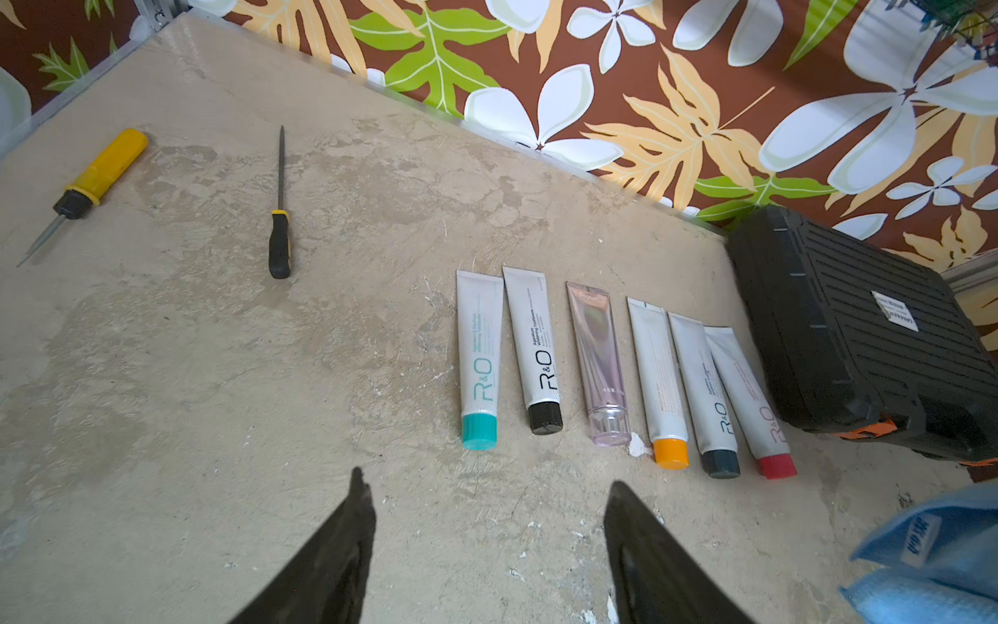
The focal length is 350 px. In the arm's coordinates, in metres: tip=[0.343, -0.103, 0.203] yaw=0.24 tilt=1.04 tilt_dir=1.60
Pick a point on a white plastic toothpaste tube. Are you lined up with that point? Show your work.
White plastic toothpaste tube: pixel (760, 425)
Spot straight below the gripper: (407, 519)
Error right in the image: about 0.347 m
Error up in the image: about 0.080 m
Image right, in the arm's axes = (cos(yaw), sin(yaw)) = (cos(0.24), sin(0.24)) = (0.971, 0.238)
Image up, in the arm's axes = (-sin(yaw), cos(yaw)) = (-0.238, 0.971)
Move = error right * image right + error up * image up = 0.347 * (0.971, 0.238) + 0.080 * (-0.238, 0.971) = (0.318, 0.160) m
Goal = tip + move = (0.343, -0.103) + (0.318, 0.160) = (0.661, 0.057) m
Length of the move = sqrt(0.318^2 + 0.160^2) = 0.356 m
Lined up (within 0.02 m)? 0.356 >= 0.02, so no
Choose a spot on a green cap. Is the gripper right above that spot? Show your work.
Green cap: pixel (480, 425)
Spot straight below the gripper: (407, 519)
Error right in the image: about 0.043 m
Error up in the image: about 0.058 m
Image right, in the arm's axes = (cos(yaw), sin(yaw)) = (cos(0.24), sin(0.24)) = (0.971, 0.238)
Image up, in the arm's axes = (-sin(yaw), cos(yaw)) = (-0.238, 0.971)
Move = error right * image right + error up * image up = 0.043 * (0.971, 0.238) + 0.058 * (-0.238, 0.971) = (0.028, 0.067) m
Goal = tip + move = (0.343, -0.103) + (0.028, 0.067) = (0.371, -0.036) m
Length of the move = sqrt(0.028^2 + 0.067^2) = 0.073 m
Lined up (within 0.02 m)? 0.073 >= 0.02, so no
